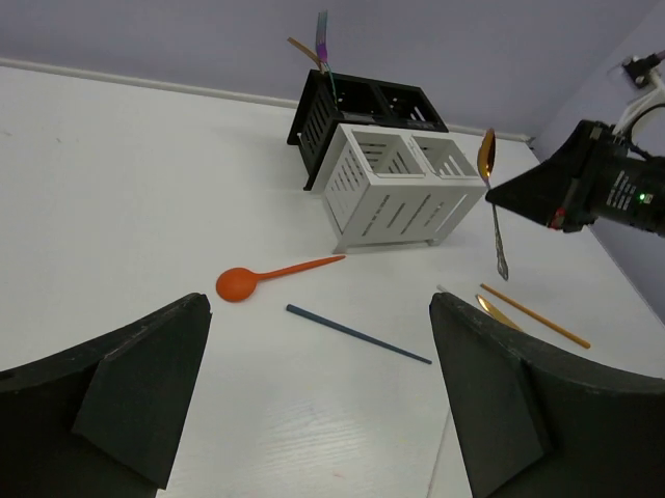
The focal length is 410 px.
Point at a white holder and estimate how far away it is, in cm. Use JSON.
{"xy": [400, 186], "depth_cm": 46.4}
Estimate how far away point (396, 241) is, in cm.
56.9
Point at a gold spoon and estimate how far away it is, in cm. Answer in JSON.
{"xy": [488, 149], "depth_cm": 44.0}
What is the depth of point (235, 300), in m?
0.448
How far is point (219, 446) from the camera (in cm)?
36.0
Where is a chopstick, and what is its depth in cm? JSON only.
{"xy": [534, 315], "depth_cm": 59.7}
